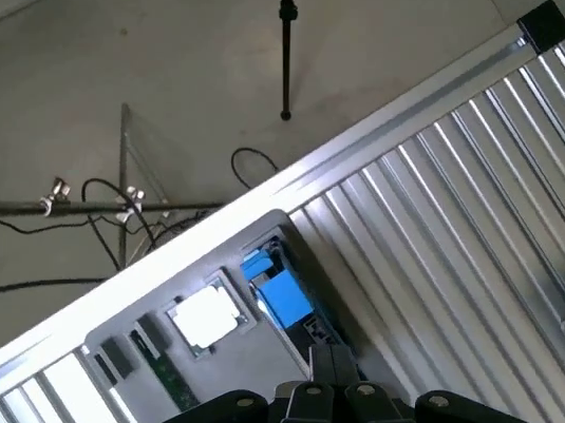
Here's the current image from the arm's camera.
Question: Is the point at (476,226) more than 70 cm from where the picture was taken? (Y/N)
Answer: N

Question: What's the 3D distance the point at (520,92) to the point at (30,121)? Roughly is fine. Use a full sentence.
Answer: Measured in 3D, the distance from the point at (520,92) to the point at (30,121) is 128 cm.

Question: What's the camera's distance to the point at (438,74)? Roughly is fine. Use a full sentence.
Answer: Along the camera's viewing axis, the point at (438,74) is 37 cm out.

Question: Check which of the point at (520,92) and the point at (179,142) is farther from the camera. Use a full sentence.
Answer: Of the point at (520,92) and the point at (179,142), the one sitting further away is the point at (179,142).

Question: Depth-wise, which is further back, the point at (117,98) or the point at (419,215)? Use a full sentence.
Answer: Out of the point at (117,98) and the point at (419,215), the one further from the camera is the point at (117,98).

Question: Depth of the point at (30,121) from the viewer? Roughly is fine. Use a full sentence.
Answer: Seen from the camera, the point at (30,121) lies at a depth of 121 cm.

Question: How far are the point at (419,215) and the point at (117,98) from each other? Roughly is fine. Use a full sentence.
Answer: In the real scene, the point at (419,215) and the point at (117,98) are separated by 108 cm, point to point.

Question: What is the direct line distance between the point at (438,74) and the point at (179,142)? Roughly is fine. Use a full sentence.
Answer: Taking depth into account, the point at (438,74) and the point at (179,142) are 95 cm apart.

